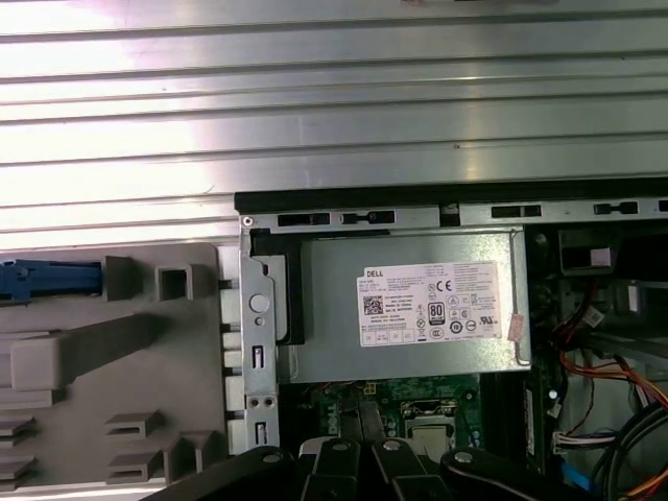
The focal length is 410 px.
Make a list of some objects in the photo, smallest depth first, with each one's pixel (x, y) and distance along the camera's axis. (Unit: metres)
blue plastic tool: [21, 281]; 0.246 m
green motherboard: [440, 412]; 0.356 m

